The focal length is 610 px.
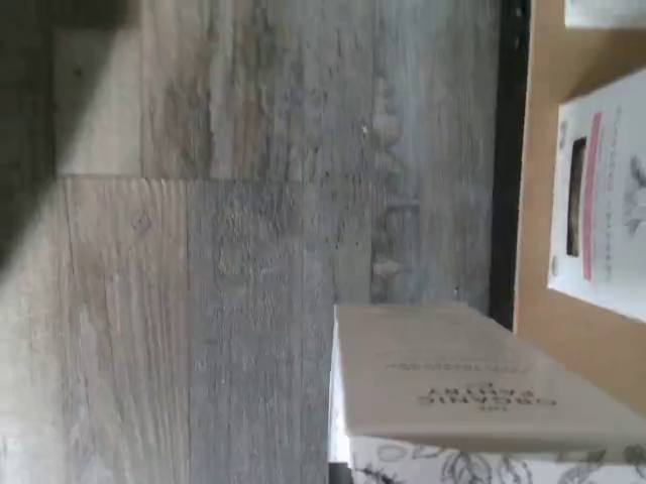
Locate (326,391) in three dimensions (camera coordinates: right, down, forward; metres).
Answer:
(-0.004, 0.110, 0.484)

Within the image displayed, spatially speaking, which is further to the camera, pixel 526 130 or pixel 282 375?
pixel 282 375

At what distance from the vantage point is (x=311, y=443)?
1.598 feet

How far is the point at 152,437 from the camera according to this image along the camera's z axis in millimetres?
480

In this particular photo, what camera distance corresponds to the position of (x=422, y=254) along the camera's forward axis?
0.478m

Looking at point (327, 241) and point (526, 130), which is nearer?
point (526, 130)

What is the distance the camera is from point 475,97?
0.469 meters

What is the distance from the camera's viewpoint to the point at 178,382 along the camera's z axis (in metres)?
0.477

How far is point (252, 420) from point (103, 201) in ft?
0.674

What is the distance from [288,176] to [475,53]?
0.561 feet

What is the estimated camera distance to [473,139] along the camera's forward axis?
472 mm

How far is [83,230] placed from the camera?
0.463 m

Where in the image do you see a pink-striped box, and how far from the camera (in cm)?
(606, 202), 32.8 cm

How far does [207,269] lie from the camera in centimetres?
47.0

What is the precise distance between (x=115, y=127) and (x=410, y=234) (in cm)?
23.8

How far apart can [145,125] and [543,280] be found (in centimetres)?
30.8

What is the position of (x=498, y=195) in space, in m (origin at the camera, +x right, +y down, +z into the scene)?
(0.129, -0.045, 0.474)
